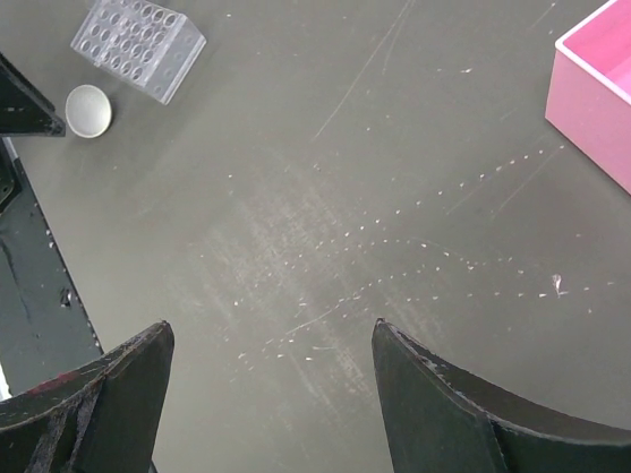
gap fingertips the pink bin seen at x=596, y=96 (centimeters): 21
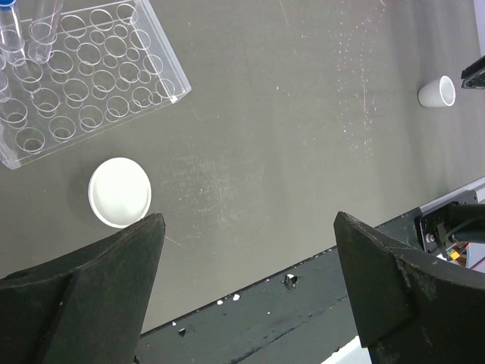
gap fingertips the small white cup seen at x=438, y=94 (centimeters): 43
